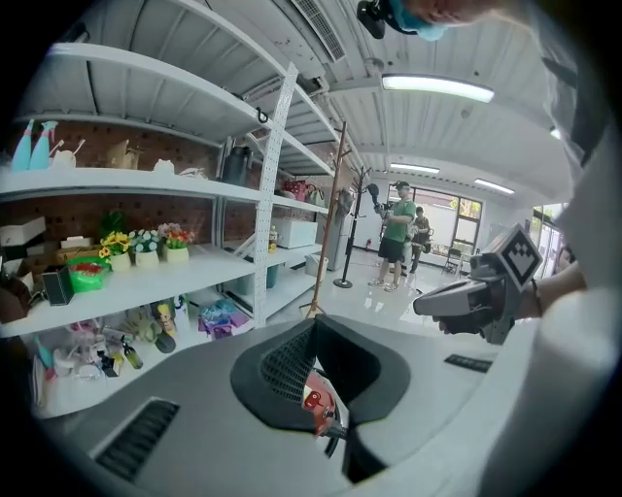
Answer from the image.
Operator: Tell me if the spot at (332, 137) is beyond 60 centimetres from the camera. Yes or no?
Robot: Yes
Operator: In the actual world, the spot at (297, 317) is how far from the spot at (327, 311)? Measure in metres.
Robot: Looks like 0.337 metres.
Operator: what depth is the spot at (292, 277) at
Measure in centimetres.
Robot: Looks like 175.3 centimetres.
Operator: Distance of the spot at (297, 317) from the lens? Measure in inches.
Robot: Looks like 51.2 inches.
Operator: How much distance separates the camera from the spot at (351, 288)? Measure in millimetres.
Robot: Close to 2058 millimetres.
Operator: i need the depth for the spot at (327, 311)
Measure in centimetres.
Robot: Depth: 147.5 centimetres.
